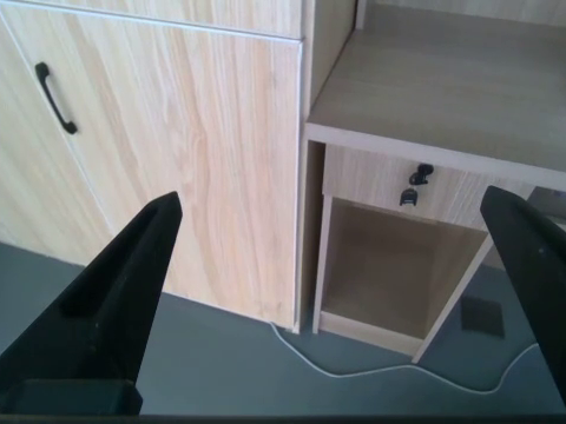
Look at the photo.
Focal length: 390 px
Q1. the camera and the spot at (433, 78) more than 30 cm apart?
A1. yes

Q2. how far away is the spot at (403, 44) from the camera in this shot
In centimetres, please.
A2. 69.6 cm

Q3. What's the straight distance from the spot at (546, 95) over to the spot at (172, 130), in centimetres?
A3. 58.6 cm

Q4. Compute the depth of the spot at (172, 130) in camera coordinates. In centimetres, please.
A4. 62.6 cm

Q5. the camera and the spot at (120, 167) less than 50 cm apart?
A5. no

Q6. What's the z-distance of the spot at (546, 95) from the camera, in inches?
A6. 23.2 in

